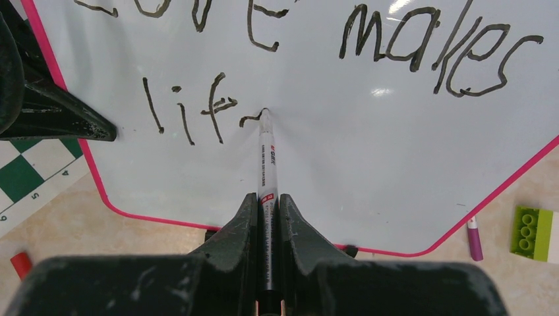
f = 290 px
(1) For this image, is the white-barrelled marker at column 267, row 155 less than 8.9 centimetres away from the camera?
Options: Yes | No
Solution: No
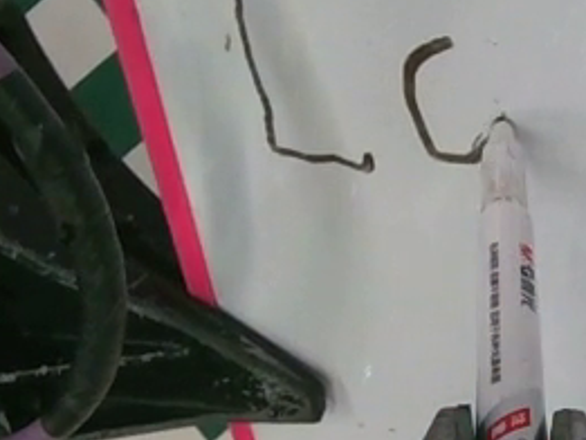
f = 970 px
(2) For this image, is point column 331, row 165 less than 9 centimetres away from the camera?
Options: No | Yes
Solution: No
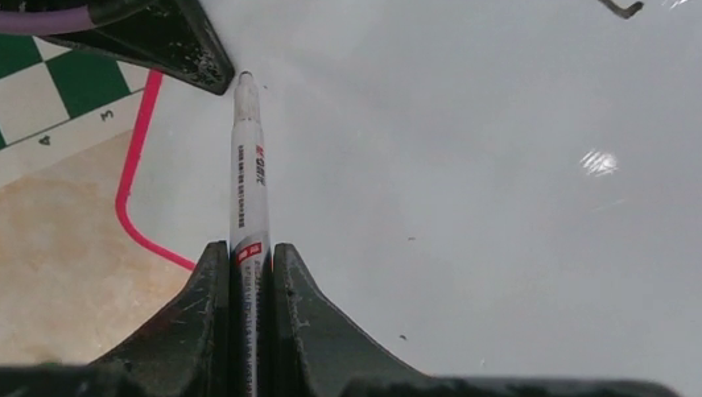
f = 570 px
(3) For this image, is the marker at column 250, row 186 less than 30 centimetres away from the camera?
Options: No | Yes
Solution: Yes
